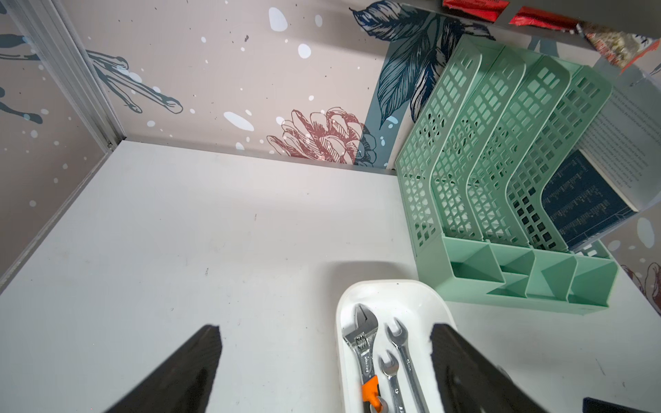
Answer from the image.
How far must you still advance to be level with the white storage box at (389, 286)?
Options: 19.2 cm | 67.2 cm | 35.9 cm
19.2 cm
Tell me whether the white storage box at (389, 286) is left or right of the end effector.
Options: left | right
right
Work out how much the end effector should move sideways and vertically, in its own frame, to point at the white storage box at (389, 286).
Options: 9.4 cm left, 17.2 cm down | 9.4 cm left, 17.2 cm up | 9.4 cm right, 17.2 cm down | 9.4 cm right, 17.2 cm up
9.4 cm right, 17.2 cm down
